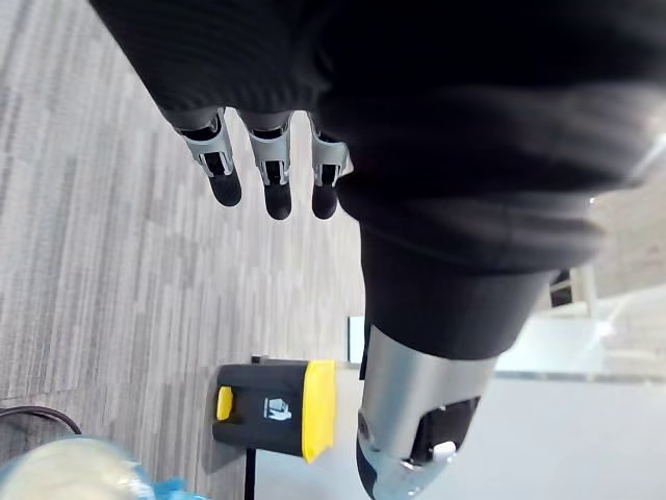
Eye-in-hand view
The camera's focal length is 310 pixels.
I want to know how far pixel (33, 113) is from the camera. I need it in inches.
24.9 inches
is pixel (582, 403) closer than 80 inches to the camera
Reply YES or NO.
YES
is pixel (11, 358) more distant from the lens than pixel (533, 408)
Reply YES or NO.
NO
How far into the scene is pixel (206, 443), counting from the camera in inches?
44.9 inches
